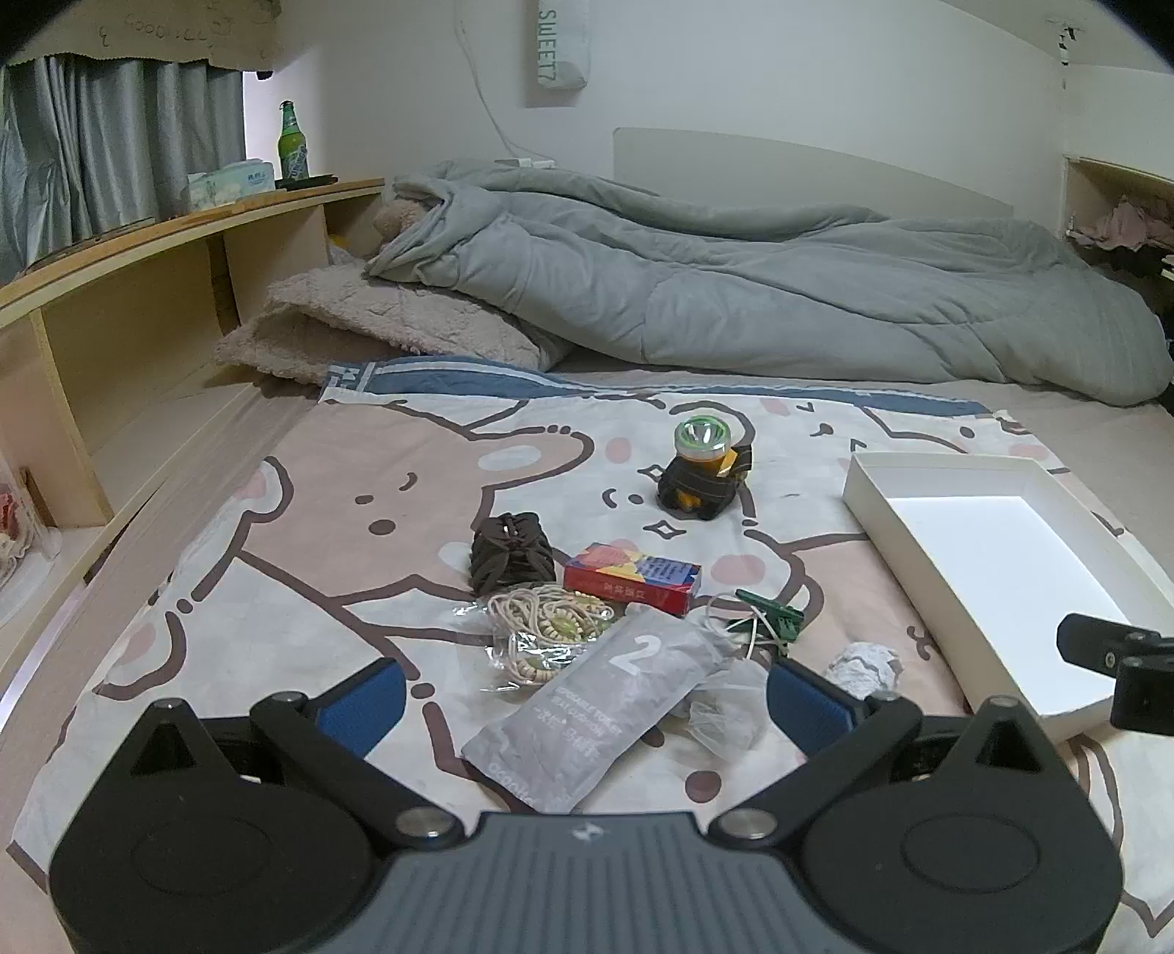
With two side-by-side cameras at this spot, which would have the bigger pixel offset between views: the green bottle at pixel (290, 143) or the yellow headlamp? the yellow headlamp
Adding atmospheric haze in post, where far objects fade toward gray, which of the green bottle at pixel (290, 143) or the red-and-blue card pack would keep more of its original color? the red-and-blue card pack
Where should a robot be, left or right of the green clip at pixel (770, 613), to push it away from the side edge of the picture it's nearest? right
A gripper starting at the camera moves straight at a fixed speed. Which of the yellow headlamp or the grey sachet at pixel (601, 698) takes more time to reach? the yellow headlamp
Which side of the red-and-blue card pack, right or left in the camera view, faces away from the green bottle at pixel (290, 143)? right
If a sideways scanning beam hits the brown hair clip at pixel (511, 562) after the yellow headlamp, is it travelling toward the left or right? left
